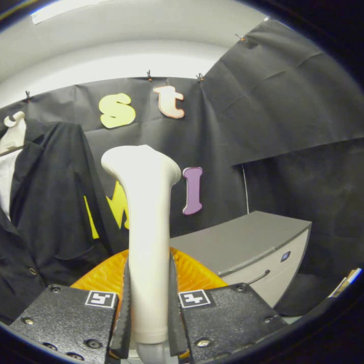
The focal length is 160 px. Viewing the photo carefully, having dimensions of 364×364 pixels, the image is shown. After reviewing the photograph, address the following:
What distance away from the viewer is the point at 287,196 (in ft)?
2.280

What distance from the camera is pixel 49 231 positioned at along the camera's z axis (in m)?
0.241

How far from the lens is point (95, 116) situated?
70.7cm

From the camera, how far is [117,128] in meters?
0.750

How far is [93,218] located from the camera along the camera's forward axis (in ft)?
1.059

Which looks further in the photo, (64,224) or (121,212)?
(121,212)

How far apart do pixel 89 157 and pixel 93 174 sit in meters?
0.056

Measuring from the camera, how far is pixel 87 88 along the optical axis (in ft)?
2.295

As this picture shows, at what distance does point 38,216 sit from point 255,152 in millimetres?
928

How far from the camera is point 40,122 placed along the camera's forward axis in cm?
28.2

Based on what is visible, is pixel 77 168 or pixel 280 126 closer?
pixel 77 168

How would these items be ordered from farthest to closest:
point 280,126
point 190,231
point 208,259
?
point 190,231 > point 280,126 > point 208,259

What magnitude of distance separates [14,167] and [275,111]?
946 millimetres

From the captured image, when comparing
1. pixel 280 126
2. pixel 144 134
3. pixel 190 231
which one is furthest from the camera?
pixel 190 231

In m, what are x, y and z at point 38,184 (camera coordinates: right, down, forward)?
(-0.305, 0.006, 0.251)

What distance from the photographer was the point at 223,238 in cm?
50.1

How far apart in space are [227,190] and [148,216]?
0.934 meters

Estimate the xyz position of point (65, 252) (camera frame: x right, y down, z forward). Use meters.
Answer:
(-0.233, 0.172, 0.244)

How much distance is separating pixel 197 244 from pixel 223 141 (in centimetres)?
74.9

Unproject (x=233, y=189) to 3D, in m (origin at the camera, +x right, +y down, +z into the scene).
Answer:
(0.329, 0.051, 1.001)

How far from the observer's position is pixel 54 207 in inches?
10.27

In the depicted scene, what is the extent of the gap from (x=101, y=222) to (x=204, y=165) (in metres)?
0.750

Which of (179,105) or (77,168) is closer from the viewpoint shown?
(77,168)
